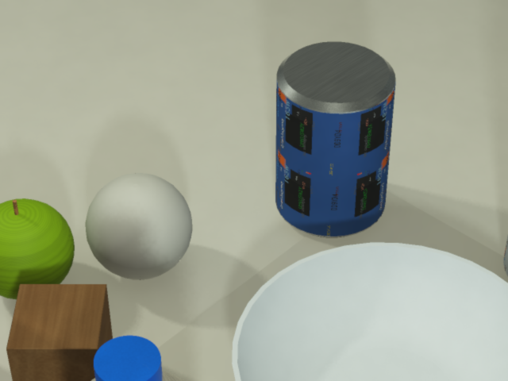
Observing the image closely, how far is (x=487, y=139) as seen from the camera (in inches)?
35.40

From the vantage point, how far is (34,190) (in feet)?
2.82

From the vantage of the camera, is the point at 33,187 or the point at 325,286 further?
the point at 33,187

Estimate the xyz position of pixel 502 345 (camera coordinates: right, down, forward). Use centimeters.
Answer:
(14.3, 9.0, 72.1)

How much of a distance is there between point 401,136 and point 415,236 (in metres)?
0.11

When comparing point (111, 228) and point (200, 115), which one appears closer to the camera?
point (111, 228)

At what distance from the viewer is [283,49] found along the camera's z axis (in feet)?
3.24

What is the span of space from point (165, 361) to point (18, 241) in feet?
0.37

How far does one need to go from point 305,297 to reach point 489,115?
0.26 meters

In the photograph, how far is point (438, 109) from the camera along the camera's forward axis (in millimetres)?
927

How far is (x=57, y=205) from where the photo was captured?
0.85 m

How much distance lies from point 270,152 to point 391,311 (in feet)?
0.60

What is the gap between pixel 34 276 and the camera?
2.448 feet

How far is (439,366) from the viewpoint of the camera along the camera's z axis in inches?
28.69

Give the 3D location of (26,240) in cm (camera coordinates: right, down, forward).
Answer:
(-13.5, 3.0, 74.2)

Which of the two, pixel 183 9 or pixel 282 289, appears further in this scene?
pixel 183 9

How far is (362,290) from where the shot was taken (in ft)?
2.48
